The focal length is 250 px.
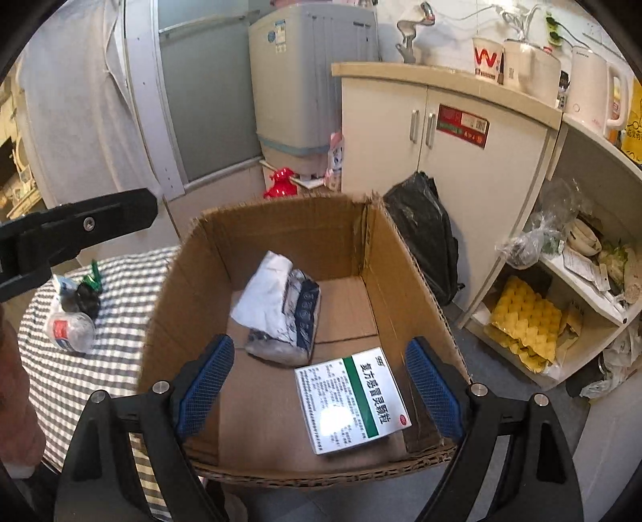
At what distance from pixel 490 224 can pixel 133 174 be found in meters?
1.381

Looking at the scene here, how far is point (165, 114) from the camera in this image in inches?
32.52

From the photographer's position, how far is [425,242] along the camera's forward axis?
0.619 meters

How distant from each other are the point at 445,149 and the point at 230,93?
41.56 inches

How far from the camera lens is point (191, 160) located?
1071 mm

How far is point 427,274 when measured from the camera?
65.0 cm

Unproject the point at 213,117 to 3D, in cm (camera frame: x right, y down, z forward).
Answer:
(-54.5, -77.0, 99.4)

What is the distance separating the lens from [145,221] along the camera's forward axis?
88 mm

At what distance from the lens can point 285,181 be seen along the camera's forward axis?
0.963 metres

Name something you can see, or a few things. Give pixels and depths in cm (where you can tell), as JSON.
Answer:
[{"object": "silver pouch", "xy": [280, 309], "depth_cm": 28.4}, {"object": "medicine box", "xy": [352, 399], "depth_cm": 17.4}, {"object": "paper cup", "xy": [486, 59]}, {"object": "cardboard box", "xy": [193, 273], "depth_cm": 25.1}, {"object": "red label", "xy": [463, 125], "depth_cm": 46.9}]

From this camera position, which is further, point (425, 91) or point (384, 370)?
point (425, 91)

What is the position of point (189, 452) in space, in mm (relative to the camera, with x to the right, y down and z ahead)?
(-120, 166, 156)

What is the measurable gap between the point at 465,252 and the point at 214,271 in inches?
26.63

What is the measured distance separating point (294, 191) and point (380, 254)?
2.611ft

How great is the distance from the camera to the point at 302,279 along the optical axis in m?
0.332

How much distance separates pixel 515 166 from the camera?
0.410m

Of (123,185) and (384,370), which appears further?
(123,185)

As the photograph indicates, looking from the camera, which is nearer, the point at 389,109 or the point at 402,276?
the point at 402,276
